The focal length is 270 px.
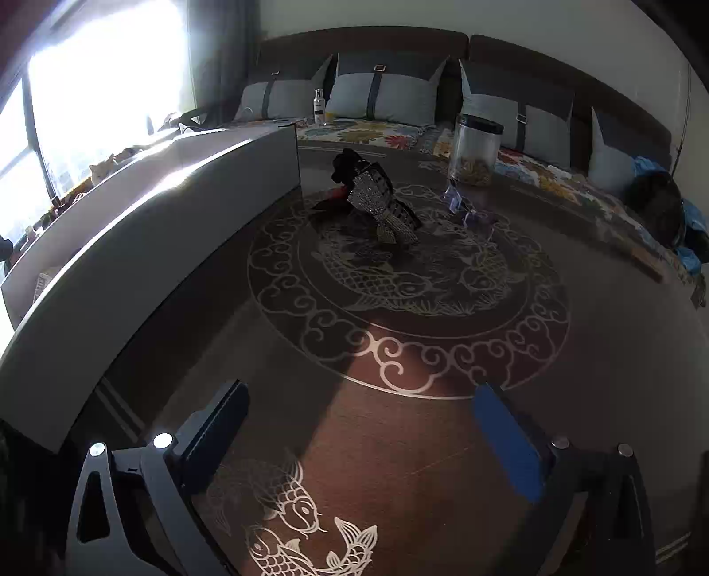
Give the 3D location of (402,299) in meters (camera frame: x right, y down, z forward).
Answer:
(0.036, -0.004, 0.225)

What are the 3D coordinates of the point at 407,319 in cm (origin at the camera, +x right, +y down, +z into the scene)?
(3.8, 1.2, 21.0)

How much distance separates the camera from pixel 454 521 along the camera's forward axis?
0.366 ft

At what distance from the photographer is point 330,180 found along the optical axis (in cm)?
39.0

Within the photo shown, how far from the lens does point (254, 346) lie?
0.191 meters

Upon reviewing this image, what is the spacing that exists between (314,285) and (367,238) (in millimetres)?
86

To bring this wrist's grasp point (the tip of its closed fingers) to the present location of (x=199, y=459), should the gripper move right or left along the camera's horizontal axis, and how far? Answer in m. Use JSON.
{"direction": "left", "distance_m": 0.051}

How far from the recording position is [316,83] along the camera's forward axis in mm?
1089

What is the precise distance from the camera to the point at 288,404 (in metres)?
0.163

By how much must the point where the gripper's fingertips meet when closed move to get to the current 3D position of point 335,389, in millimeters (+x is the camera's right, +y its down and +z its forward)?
(-17, 19, 42)

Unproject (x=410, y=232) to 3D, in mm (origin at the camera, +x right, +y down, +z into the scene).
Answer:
(50, -71, 261)

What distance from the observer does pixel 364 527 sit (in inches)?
4.41

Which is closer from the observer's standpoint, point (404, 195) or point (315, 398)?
point (315, 398)

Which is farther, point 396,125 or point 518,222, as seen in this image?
point 396,125

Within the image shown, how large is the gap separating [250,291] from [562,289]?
32.0 cm

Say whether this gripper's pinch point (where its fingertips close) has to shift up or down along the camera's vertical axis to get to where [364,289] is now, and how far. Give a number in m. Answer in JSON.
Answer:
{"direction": "up", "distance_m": 0.049}

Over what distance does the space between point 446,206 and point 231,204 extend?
0.893 feet

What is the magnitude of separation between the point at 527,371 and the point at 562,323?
78 mm

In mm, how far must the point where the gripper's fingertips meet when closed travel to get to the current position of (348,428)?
46

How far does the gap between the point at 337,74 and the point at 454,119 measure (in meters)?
0.631

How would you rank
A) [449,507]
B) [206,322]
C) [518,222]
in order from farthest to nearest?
[518,222]
[206,322]
[449,507]

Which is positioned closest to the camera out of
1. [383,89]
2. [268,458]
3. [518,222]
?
[268,458]

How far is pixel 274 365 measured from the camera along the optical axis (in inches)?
7.14

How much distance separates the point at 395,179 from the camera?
39.5cm

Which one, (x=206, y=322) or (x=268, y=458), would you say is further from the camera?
(x=206, y=322)

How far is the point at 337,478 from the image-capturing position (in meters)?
0.132

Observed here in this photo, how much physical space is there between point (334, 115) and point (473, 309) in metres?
1.285
